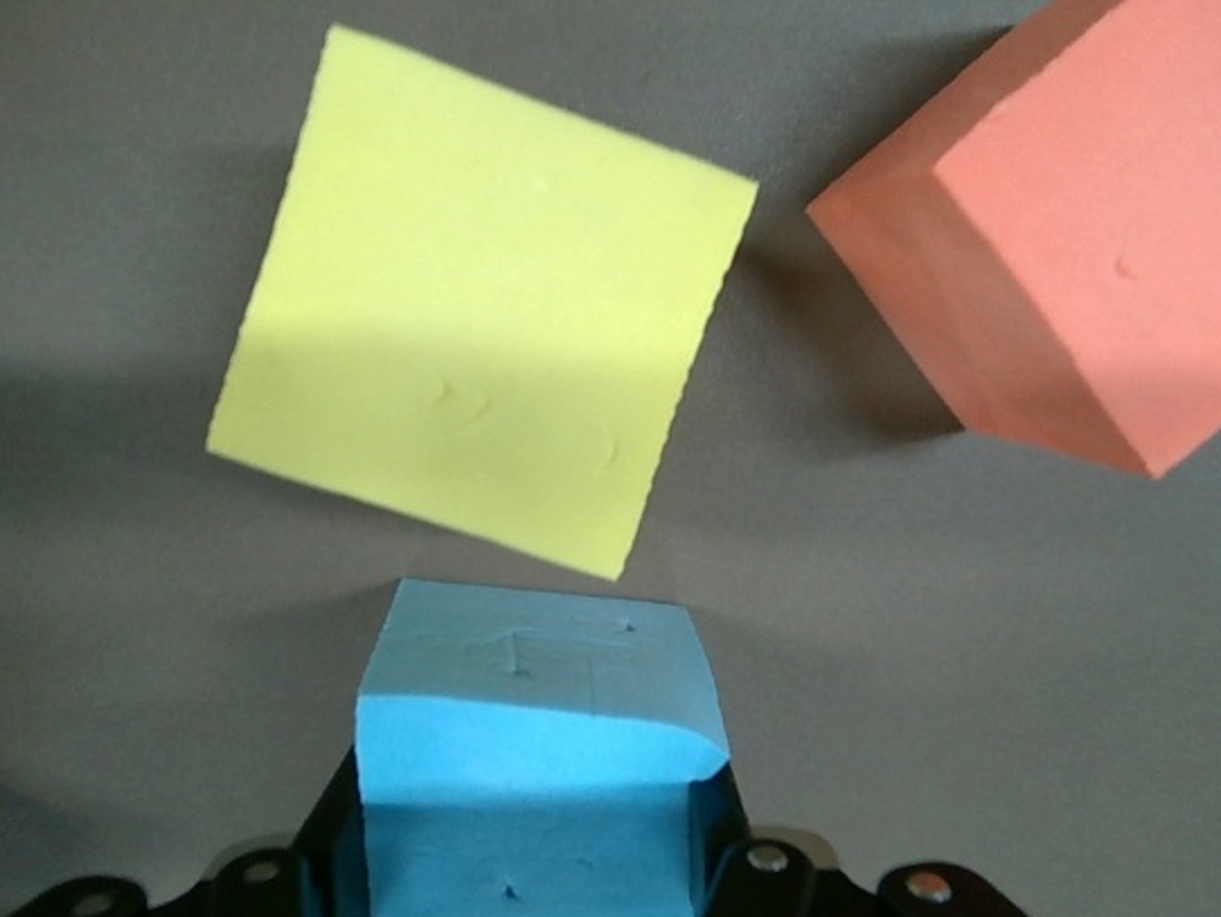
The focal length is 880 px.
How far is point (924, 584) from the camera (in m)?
0.196
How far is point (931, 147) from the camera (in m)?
0.136
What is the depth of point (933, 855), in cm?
20.8
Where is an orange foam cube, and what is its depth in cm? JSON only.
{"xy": [1075, 235], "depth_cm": 12.7}
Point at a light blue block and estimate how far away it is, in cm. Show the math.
Pixel: (539, 728)
Endpoints: (361, 789), (686, 800)
Size in pixels = sqrt((686 - 361)^2 + (800 - 789)^2) = 325 px
Real size: about 4.9 cm
Distance = focal length * real size / size in pixels = 880 * 4.9 / 325 = 13.3 cm
